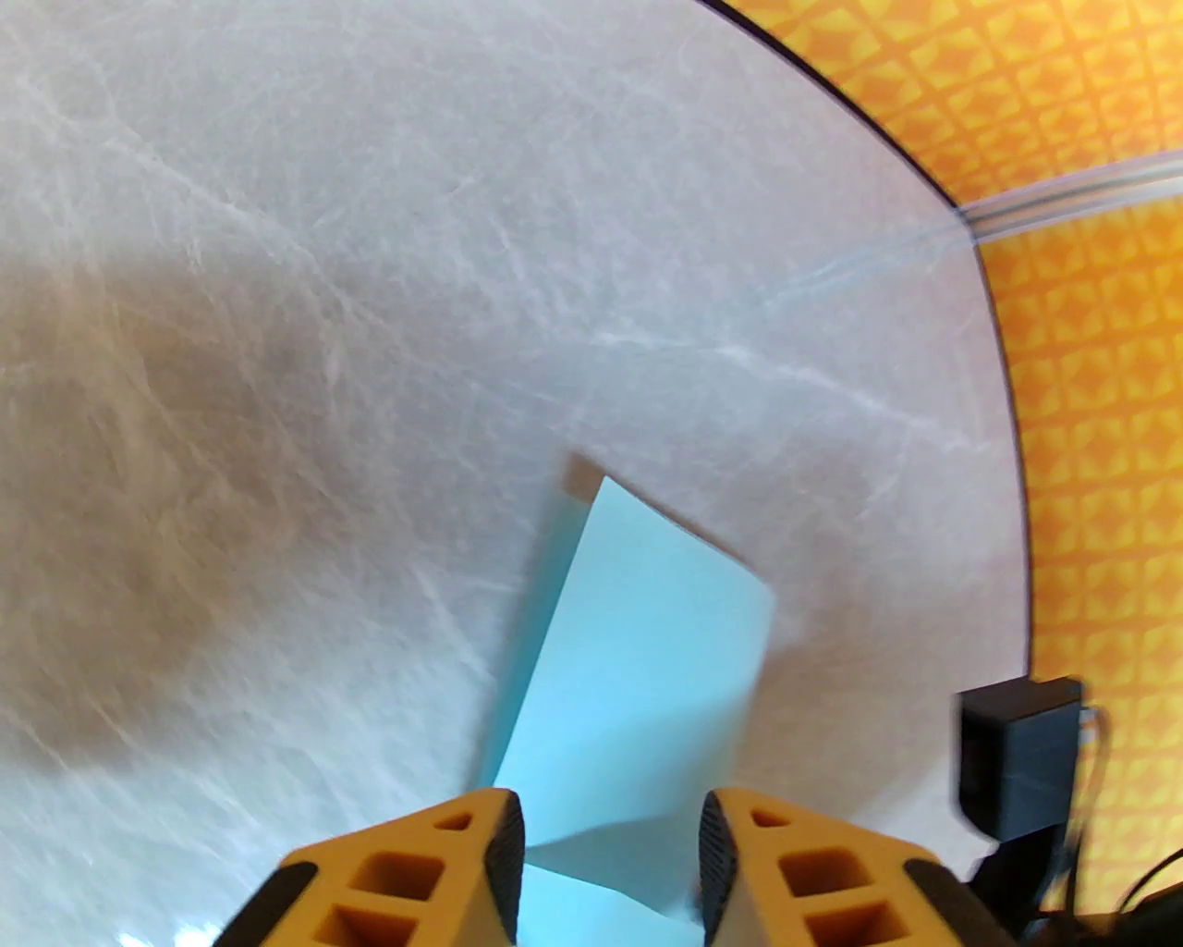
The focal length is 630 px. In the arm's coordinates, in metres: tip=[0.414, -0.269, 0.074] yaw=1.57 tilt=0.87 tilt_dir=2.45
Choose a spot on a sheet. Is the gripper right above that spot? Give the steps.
Sheet: pixel (648, 648)
Going straight down, the gripper lands at: (405, 715)
Offset right in the image: about 0.078 m
Offset up in the image: about 0.014 m
Image right, in the arm's axes = (cos(yaw), sin(yaw)) = (cos(1.57), sin(1.57)) = (0.001, 1.000)
Image up, in the arm's axes = (-sin(yaw), cos(yaw)) = (-1.000, 0.001)
Move = offset right * image right + offset up * image up = 0.078 * (0.001, 1.000) + 0.014 * (-1.000, 0.001) = (-0.014, 0.078) m
Goal = tip + move = (0.414, -0.269) + (-0.014, 0.078) = (0.400, -0.191) m
Length of the move = sqrt((-0.014)^2 + 0.078^2) = 0.079 m
Lined up (within 0.02 m)? 0.079 >= 0.02, so no
